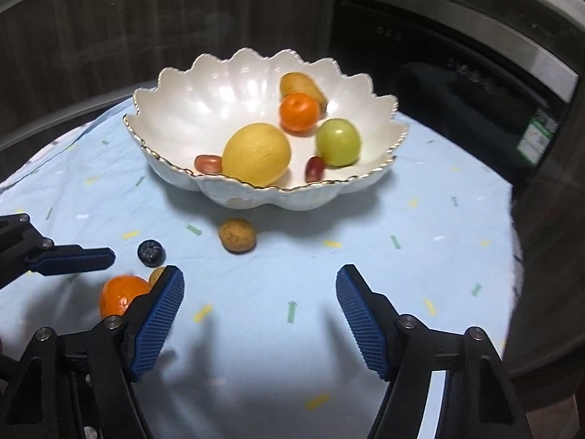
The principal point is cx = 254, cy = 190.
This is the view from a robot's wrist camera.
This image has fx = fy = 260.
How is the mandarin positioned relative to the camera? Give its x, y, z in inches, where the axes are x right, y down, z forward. (1.7, -3.7, 10.8)
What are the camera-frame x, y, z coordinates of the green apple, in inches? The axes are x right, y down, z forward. (2.9, -2.1, 9.3)
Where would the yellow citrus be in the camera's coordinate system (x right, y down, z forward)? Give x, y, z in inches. (-0.1, -1.3, 8.0)
